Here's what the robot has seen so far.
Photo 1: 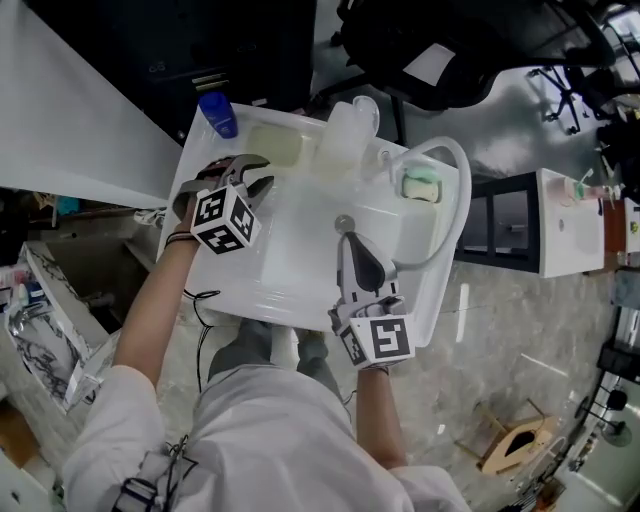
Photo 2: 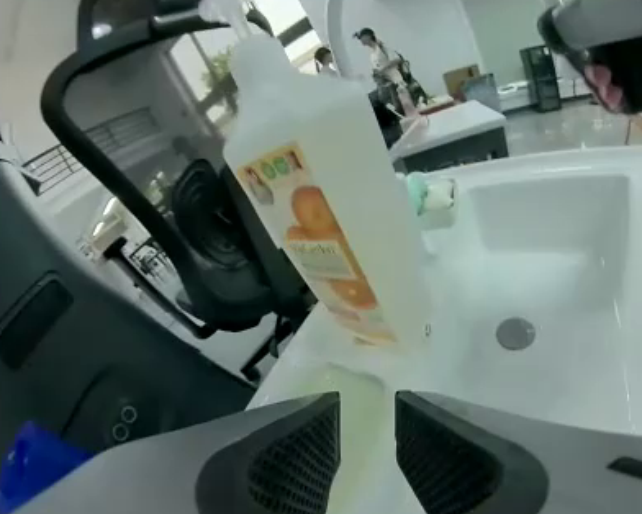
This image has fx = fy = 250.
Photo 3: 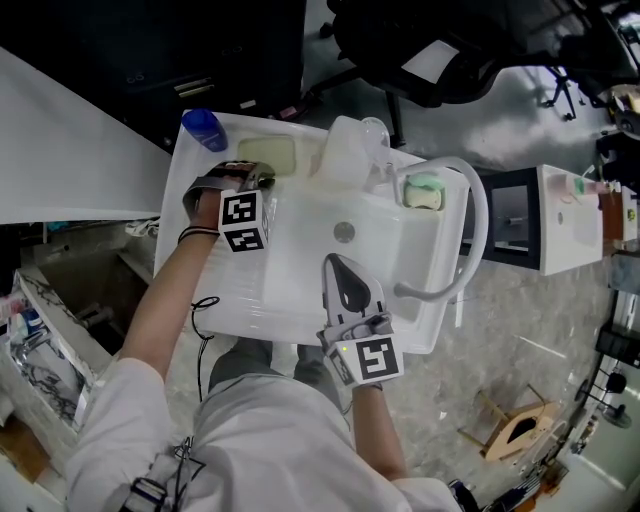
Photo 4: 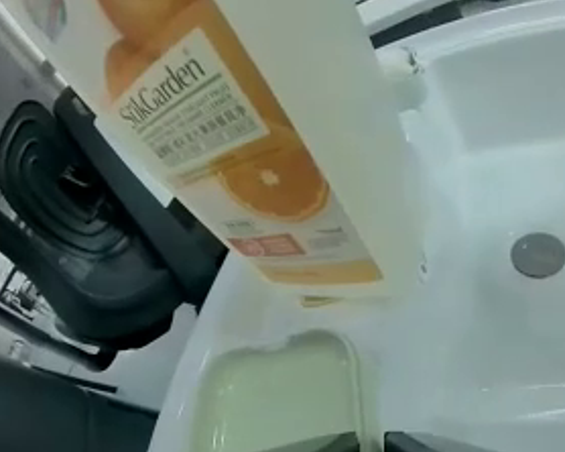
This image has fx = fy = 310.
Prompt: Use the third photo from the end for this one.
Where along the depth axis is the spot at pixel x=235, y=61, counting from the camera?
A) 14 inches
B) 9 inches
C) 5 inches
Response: C

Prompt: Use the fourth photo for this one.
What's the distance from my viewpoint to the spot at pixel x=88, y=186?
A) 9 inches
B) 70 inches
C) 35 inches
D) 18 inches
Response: D

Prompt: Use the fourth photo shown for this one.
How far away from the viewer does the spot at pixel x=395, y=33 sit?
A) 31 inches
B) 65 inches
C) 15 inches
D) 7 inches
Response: A

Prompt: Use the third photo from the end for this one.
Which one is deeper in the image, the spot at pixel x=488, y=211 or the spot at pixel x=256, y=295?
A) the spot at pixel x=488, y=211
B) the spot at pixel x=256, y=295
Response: B

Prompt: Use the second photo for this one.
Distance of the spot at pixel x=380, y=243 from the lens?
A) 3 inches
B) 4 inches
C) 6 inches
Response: C

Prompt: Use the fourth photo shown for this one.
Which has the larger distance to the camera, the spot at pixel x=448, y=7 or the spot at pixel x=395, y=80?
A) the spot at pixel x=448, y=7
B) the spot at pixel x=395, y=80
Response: A

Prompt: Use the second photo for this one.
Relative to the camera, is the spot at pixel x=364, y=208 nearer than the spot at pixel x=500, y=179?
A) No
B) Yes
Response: B

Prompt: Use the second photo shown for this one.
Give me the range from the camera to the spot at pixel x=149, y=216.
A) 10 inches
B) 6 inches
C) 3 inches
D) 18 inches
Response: D

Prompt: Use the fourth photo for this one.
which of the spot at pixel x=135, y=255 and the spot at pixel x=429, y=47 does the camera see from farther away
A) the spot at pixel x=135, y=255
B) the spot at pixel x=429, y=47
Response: A

